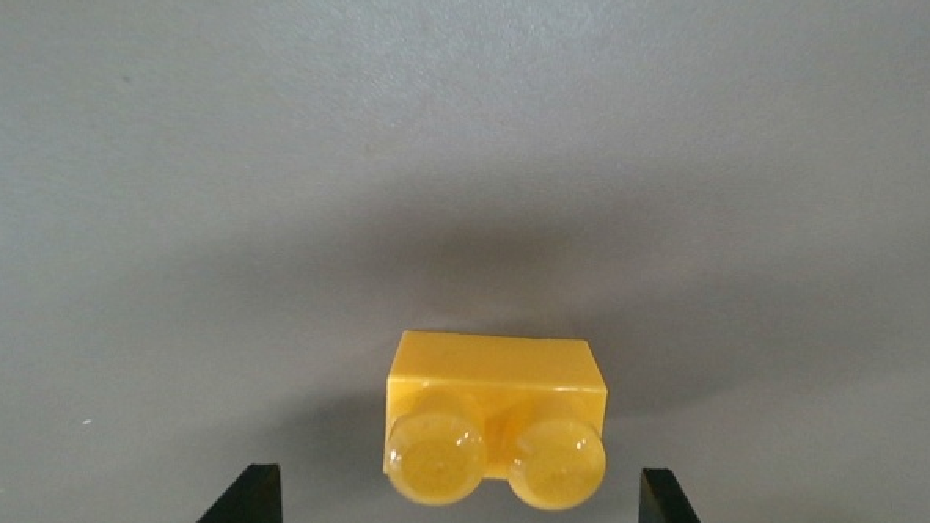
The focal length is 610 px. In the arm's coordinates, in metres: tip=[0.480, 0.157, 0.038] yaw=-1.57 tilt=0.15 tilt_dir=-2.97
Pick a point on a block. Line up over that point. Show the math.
Block: at (508, 409)
Spot straight below the gripper: (463, 481)
Error right in the image ≈ 0.013 m
Error up in the image ≈ 0.016 m
Image right, in the arm's axes = (cos(yaw), sin(yaw)) = (cos(-1.57), sin(-1.57)) = (0.001, -1.000)
Image up, in the arm's axes = (-sin(yaw), cos(yaw)) = (1.000, 0.001)
Move = error right * image right + error up * image up = 0.013 * (0.001, -1.000) + 0.016 * (1.000, 0.001) = (0.016, -0.013) m
Goal = tip + move = (0.480, 0.157) + (0.016, -0.013) = (0.496, 0.144) m
Distance to move = sqrt(0.016^2 + (-0.013)^2) = 0.021 m
Lined up to begin with (within 0.02 m)? 0.021 >= 0.02, so no
